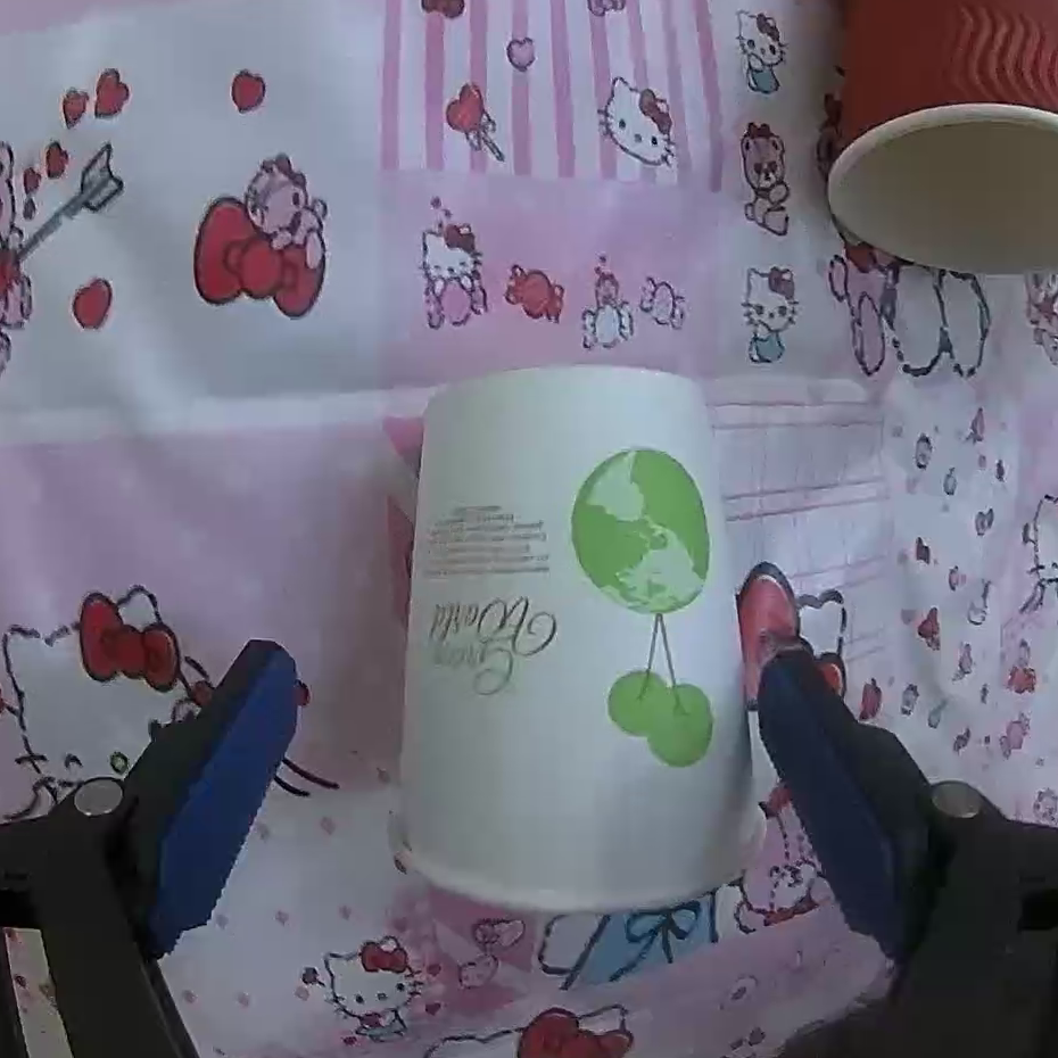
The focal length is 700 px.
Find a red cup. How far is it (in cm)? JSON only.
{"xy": [985, 143], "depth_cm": 11.3}
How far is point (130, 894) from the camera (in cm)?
5.8
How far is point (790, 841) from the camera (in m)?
0.18
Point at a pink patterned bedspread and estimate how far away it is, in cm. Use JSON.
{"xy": [88, 138], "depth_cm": 11.0}
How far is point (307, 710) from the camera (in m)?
0.14
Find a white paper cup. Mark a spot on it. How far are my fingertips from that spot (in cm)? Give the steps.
Where the fingertips would meet: at (524, 653), depth ≈ 13.1 cm
White paper cup: at (575, 738), depth ≈ 9.1 cm
Forward = object depth - fingertip depth = 9.1 - 13.1 = -4.0 cm
Right of the fingertips ≈ 0.7 cm
Down from the fingertips ≈ 0.2 cm
Total distance = √(forward² + right² + down²) = √((-4.0)² + 0.7² + 0.2²) = 4.1 cm
